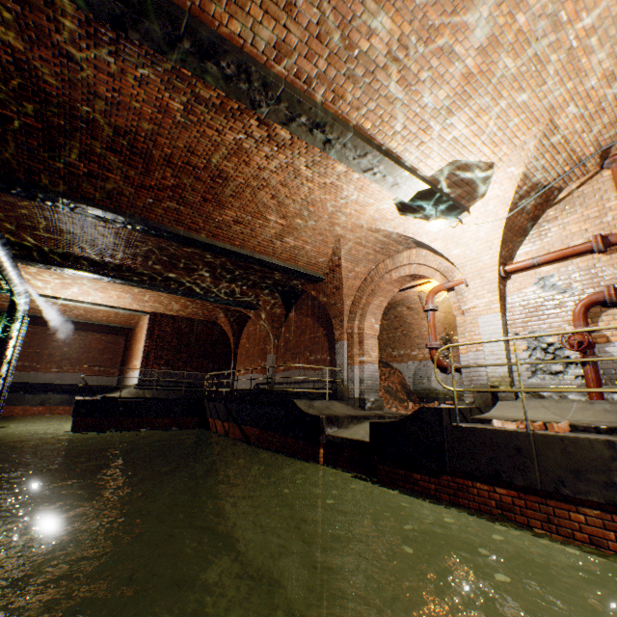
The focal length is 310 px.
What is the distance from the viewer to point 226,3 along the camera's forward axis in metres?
3.40

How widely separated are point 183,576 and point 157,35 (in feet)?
41.9

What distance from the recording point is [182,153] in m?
5.92

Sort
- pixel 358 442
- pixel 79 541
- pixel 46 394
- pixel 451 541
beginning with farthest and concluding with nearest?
pixel 46 394, pixel 79 541, pixel 358 442, pixel 451 541

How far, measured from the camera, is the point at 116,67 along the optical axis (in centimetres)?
422

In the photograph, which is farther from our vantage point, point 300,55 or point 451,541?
point 451,541

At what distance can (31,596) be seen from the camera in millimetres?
8547

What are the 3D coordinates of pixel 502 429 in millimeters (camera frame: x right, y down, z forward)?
(2792, 1739, 4434)

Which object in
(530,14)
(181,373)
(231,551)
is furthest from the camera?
(181,373)

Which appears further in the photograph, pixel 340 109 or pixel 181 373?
pixel 181 373

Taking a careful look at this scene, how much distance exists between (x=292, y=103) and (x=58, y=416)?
23.4m

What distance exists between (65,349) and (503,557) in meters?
26.5

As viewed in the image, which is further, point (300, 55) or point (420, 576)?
point (420, 576)

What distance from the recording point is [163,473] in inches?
521

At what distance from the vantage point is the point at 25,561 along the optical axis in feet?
31.5

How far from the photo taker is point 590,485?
3594mm

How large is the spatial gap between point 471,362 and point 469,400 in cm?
89

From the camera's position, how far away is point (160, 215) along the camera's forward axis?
7516mm

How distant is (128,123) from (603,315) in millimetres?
8986

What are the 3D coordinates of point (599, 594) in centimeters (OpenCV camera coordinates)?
(323, 318, 343)

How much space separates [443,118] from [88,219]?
849 centimetres

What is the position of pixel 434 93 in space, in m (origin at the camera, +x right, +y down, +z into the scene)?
(1.83, -3.13, 4.48)

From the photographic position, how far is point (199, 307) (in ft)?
53.7
